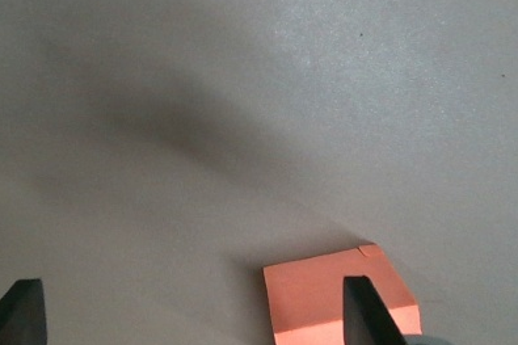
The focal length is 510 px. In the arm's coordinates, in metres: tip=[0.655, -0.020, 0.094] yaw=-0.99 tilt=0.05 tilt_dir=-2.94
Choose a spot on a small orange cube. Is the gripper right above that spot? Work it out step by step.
Small orange cube: at (331, 327)
Spot straight below the gripper: (208, 185)
Gap right in the image ≈ 0.053 m
Gap up in the image ≈ -0.043 m
Image right, in the arm's axes = (cos(yaw), sin(yaw)) = (cos(-0.99), sin(-0.99)) = (0.549, -0.836)
Image up, in the arm's axes = (-sin(yaw), cos(yaw)) = (0.836, 0.549)
Move = gap right * image right + gap up * image up = 0.053 * (0.549, -0.836) + (-0.043) * (0.836, 0.549) = (-0.007, -0.068) m
Goal = tip + move = (0.655, -0.020) + (-0.007, -0.068) = (0.648, -0.088) m
Distance to move = sqrt((-0.007)^2 + (-0.068)^2) = 0.068 m
Lined up (within 0.02 m)? 0.068 >= 0.02, so no
